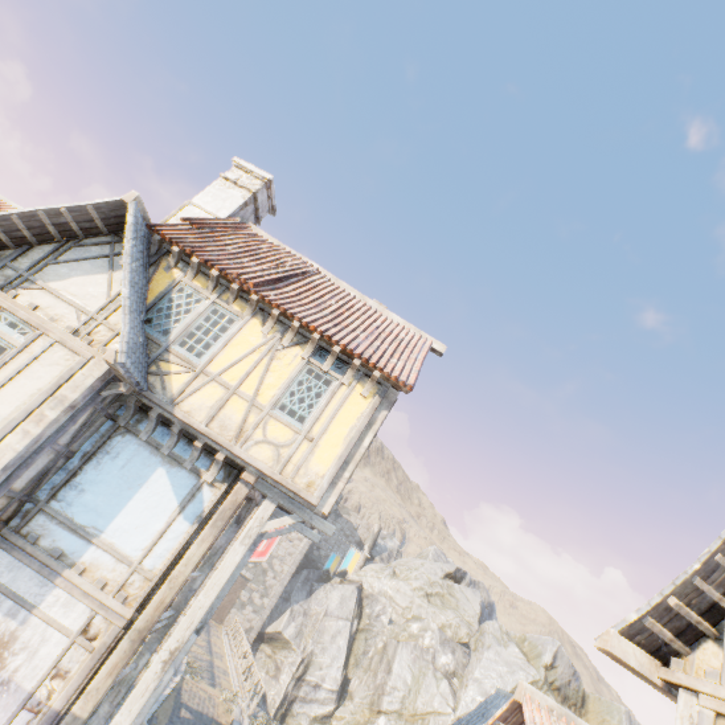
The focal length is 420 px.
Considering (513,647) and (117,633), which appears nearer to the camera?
(117,633)

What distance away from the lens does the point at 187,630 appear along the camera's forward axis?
722 centimetres

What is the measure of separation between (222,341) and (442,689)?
35366mm

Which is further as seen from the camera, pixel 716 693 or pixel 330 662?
pixel 330 662

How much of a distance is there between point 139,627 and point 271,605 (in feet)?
118

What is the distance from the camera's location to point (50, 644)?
7.00 m

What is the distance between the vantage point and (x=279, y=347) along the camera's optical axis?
9.23 meters

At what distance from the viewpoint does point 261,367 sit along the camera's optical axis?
29.5 feet

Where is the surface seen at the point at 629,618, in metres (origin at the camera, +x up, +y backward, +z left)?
(-3.13, -5.04, -3.27)

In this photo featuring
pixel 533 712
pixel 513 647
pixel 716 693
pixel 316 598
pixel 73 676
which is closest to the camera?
pixel 716 693

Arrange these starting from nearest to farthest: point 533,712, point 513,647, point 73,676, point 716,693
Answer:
1. point 716,693
2. point 73,676
3. point 533,712
4. point 513,647

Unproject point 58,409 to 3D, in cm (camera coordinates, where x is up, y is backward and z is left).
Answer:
(-78, -740, 508)

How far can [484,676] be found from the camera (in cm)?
3245

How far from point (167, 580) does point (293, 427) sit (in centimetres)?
329

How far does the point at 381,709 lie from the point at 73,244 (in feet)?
123

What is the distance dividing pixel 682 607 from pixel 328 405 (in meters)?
6.36

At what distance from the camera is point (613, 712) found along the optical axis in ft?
106

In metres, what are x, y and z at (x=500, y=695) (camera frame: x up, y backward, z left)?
(-11.59, -14.64, -4.85)

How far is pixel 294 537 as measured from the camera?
40741mm

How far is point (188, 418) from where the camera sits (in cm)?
822

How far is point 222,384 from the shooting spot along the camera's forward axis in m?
8.65

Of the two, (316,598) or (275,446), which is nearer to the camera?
(275,446)

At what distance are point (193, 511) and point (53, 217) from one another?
645 centimetres
